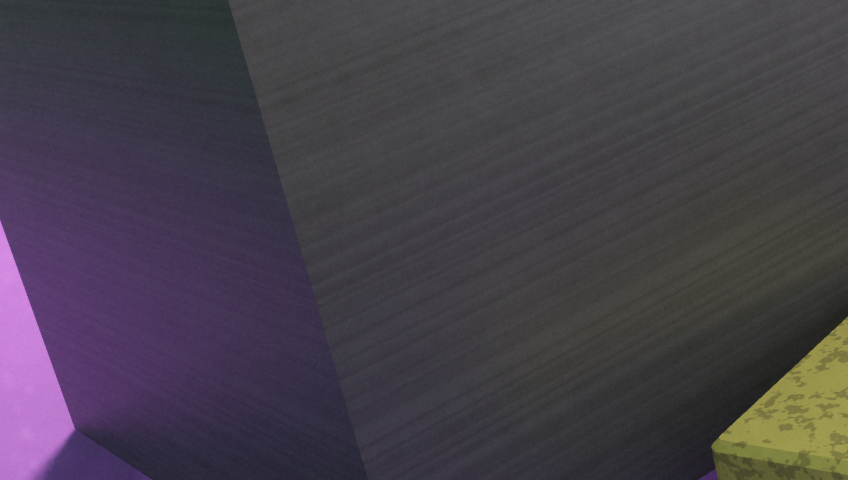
The point at <565, 443> vs the point at <305, 16>: how much deeper into the scene is the first?
A) 3.5 inches B) 9.8 inches C) 2.1 inches D) 5.8 inches
=> C
Okay, the point at <84, 322> versus the point at <413, 468>: which one's closer to the camera?
A) the point at <413, 468> B) the point at <84, 322>
=> A
Work out how far the point at <702, 476> is from the camera's viewpoint.
A) 14.8 inches B) 37.3 inches C) 23.5 inches D) 9.3 inches
=> A
How far is the point at <655, 323> from me, looking through this camera?
A) 14.1 inches B) 7.3 inches
=> A
What's the z-distance of the point at <292, 359> from the camera?
A) 12.9 inches B) 5.9 inches
=> A
Straight-line distance, the point at <702, 476> to the point at <565, 443>?
A) 0.9 inches B) 3.5 inches C) 1.8 inches
=> C
How far are the point at <655, 323> and the point at <84, 322> from each other?
A) 3.4 inches B) 6.8 inches C) 1.7 inches D) 0.8 inches
=> B
